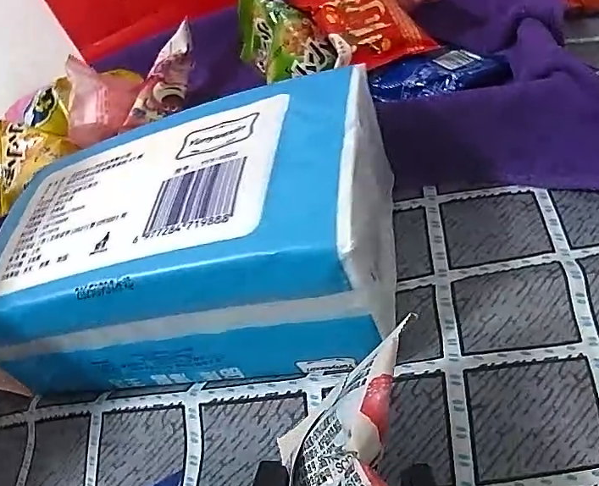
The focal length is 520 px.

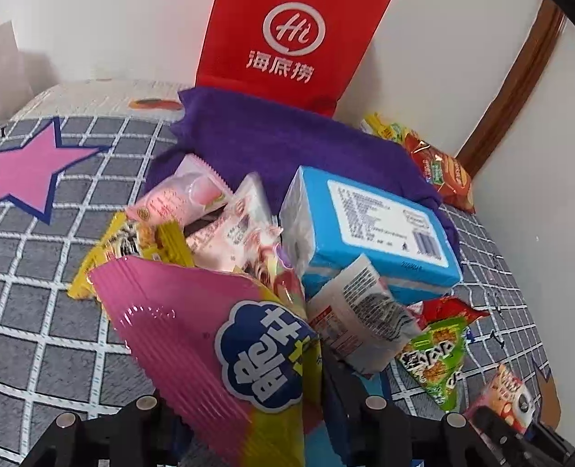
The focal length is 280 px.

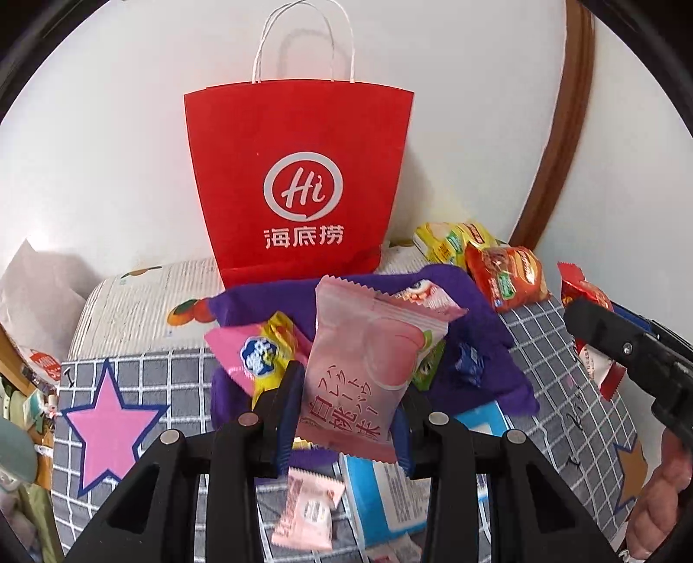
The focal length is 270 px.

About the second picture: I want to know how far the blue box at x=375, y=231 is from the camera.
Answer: The distance between the lens and the blue box at x=375, y=231 is 20.0 centimetres.
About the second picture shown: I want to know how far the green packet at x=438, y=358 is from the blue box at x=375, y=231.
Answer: From the green packet at x=438, y=358 to the blue box at x=375, y=231 it is 10.9 centimetres.
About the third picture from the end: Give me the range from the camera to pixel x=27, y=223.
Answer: The photo places pixel x=27, y=223 at a depth of 18.3 centimetres.
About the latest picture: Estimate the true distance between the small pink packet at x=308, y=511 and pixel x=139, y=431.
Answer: The estimated distance from pixel x=139, y=431 to the small pink packet at x=308, y=511 is 20.0 centimetres.
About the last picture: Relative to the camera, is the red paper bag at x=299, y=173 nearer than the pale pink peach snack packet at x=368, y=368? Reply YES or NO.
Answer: NO
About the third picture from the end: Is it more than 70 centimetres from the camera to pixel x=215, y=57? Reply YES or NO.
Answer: NO
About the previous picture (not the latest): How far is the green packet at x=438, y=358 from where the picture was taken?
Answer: Along the camera's viewing axis, the green packet at x=438, y=358 is 17.5 centimetres out.
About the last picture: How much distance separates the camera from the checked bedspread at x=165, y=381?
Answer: The checked bedspread at x=165, y=381 has a depth from the camera of 24.8 centimetres.
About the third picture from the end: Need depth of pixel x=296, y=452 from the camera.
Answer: From where the picture was taken, pixel x=296, y=452 is about 10.2 centimetres away.
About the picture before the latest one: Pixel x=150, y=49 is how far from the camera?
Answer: The photo places pixel x=150, y=49 at a depth of 37.3 centimetres.
